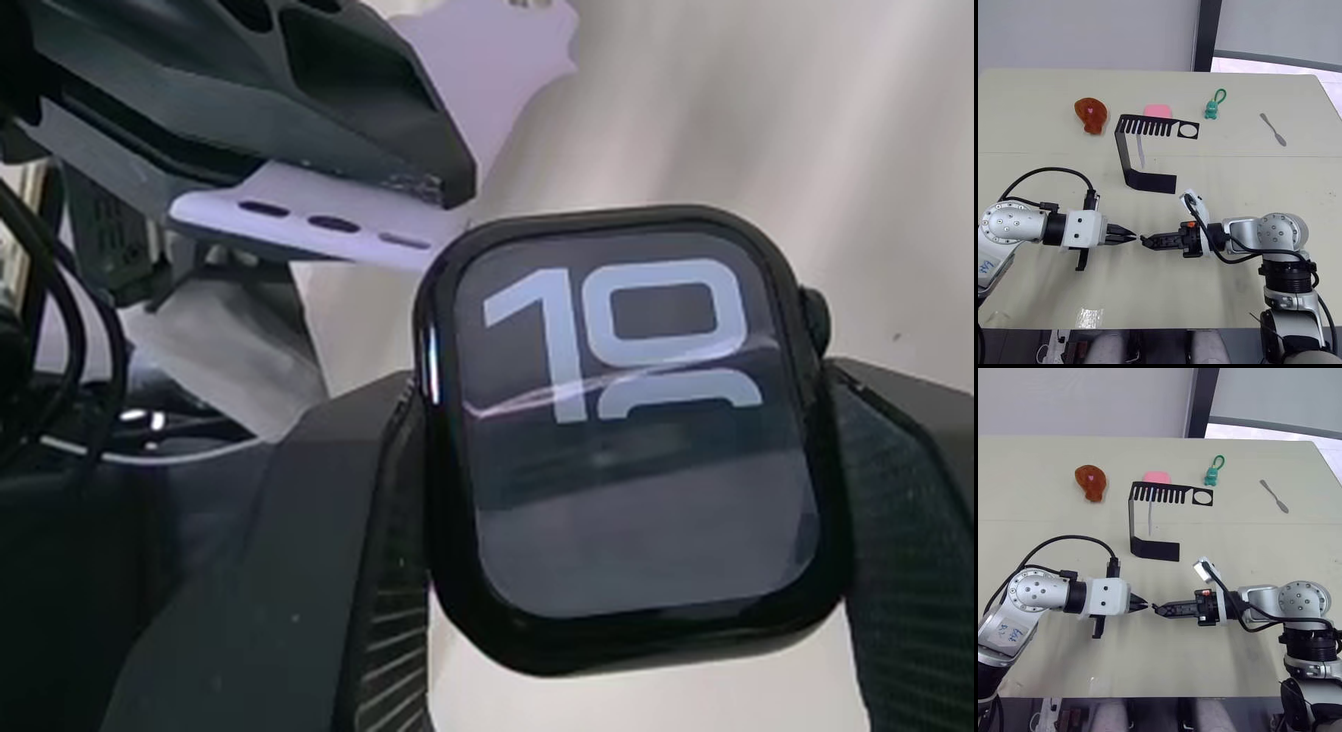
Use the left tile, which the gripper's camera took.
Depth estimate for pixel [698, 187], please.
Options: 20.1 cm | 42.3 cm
20.1 cm

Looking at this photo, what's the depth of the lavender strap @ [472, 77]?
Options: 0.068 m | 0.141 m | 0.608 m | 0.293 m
0.141 m

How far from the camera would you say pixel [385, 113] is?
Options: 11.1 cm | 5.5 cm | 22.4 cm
11.1 cm

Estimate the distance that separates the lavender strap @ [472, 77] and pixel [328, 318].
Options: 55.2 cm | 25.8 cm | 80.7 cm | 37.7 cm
25.8 cm

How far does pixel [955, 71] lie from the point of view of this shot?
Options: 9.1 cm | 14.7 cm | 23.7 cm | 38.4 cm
14.7 cm

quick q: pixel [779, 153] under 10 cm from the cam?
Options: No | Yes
No

